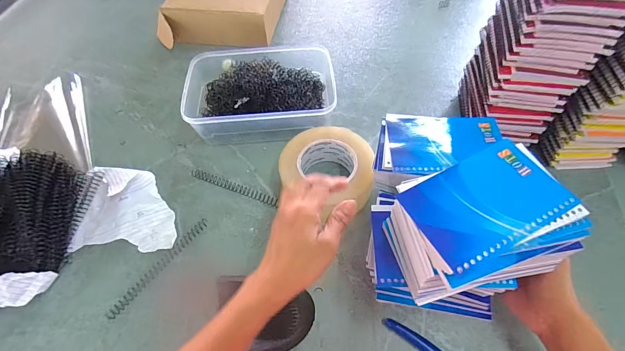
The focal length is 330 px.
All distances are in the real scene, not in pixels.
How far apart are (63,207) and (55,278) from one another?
0.094 m

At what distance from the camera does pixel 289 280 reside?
285 millimetres

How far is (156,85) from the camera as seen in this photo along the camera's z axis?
63.8 centimetres

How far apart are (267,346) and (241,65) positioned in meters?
0.435

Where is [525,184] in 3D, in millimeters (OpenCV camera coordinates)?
(184, 8, 286)

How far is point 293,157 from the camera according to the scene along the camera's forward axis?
46.0cm

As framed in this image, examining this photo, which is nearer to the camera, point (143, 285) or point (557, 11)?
point (557, 11)

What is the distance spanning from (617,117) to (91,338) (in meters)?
0.721

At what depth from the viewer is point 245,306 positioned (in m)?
0.274

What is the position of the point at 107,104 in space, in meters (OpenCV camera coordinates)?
(-0.374, -0.129, 0.603)

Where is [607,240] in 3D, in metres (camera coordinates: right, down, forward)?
(0.385, 0.085, 0.432)

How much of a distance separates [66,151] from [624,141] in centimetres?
83.2

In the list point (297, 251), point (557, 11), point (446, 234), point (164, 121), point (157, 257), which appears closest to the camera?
point (446, 234)

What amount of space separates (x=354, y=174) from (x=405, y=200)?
0.166 metres

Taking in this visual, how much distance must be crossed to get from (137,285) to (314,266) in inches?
10.22

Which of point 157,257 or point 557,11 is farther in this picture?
point 157,257

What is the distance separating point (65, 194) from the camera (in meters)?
0.461

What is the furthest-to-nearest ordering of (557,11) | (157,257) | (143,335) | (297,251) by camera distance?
1. (157,257)
2. (143,335)
3. (557,11)
4. (297,251)

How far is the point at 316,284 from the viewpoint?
1.351 ft

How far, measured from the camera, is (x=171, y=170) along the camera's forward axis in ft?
1.662

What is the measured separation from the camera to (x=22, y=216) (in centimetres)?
39.8

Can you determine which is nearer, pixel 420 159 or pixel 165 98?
pixel 420 159

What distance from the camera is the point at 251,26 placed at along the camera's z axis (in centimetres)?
65.0
